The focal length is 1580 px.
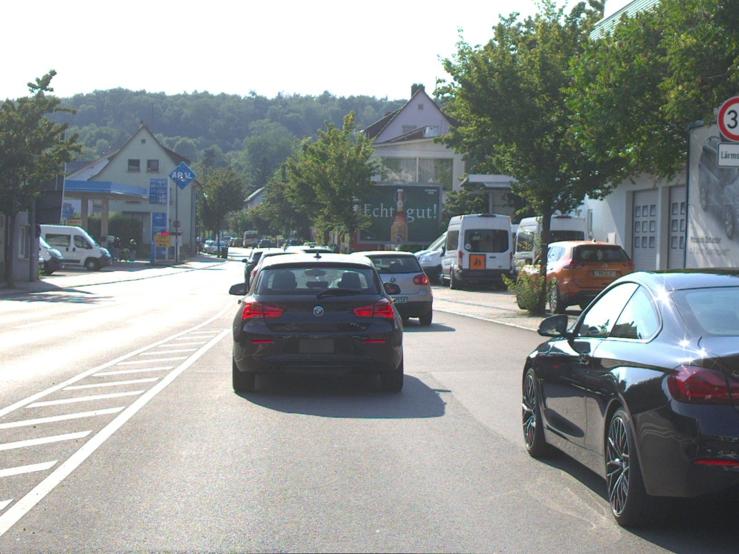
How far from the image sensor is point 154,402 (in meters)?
15.5

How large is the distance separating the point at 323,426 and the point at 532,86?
792 inches

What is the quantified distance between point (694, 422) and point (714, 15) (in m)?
18.3

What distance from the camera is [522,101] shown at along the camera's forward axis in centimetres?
3251

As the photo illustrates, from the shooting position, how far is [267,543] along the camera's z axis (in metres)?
8.27

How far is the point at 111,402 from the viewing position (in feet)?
50.7

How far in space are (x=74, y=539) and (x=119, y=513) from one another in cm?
87

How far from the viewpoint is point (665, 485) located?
789cm

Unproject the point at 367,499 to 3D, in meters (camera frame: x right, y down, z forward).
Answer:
(-0.01, 1.35, 9.70)

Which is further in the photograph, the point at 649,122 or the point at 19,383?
the point at 649,122

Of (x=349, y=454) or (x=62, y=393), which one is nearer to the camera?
(x=349, y=454)

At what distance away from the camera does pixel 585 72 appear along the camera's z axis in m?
27.8

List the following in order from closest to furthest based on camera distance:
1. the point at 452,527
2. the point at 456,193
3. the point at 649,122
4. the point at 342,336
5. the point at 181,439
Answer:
the point at 452,527 → the point at 181,439 → the point at 342,336 → the point at 649,122 → the point at 456,193

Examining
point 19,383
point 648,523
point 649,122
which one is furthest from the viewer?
point 649,122

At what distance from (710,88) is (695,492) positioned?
672 inches

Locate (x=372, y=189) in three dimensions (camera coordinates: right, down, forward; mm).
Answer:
(127, -3800, 69237)

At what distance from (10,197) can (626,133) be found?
114 feet

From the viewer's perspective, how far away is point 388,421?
45.6 ft

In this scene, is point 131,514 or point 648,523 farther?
point 131,514

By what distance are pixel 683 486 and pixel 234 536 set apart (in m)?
2.47

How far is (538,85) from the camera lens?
33.0 metres

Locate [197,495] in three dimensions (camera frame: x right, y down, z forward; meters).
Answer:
(-1.08, 1.36, 9.93)

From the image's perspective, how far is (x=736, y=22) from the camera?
21.2 metres
